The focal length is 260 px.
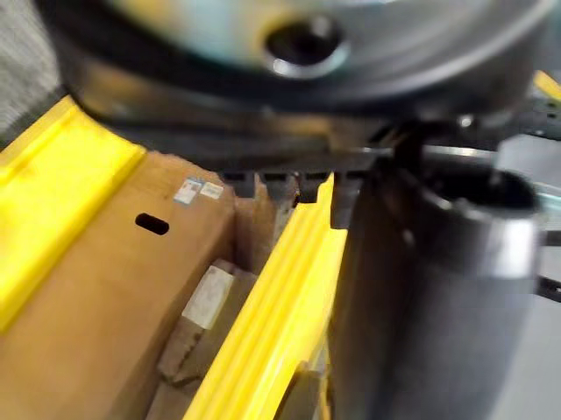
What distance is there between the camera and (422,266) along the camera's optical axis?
0.04m

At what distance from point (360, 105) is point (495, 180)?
2.8 centimetres

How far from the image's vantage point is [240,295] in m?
0.41

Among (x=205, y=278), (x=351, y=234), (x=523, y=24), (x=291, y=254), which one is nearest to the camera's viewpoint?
(x=523, y=24)

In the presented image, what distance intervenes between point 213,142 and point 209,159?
0.01m

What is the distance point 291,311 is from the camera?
22.3cm

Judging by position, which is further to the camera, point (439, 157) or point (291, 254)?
point (291, 254)

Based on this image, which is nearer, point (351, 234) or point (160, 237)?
point (351, 234)

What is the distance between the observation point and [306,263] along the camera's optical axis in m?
0.24

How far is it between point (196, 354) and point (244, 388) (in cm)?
19.2

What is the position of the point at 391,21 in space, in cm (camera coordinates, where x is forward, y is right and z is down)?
(3.6, 1.4, -2.9)

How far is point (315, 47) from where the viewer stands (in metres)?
0.04

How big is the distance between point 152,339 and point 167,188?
26.9cm

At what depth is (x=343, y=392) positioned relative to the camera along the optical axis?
6.5cm

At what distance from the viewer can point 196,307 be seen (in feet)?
1.27

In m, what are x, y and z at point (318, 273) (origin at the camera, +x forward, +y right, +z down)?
(0.239, 0.024, 0.045)

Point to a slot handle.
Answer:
(152, 224)

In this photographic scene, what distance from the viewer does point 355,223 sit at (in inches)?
2.38
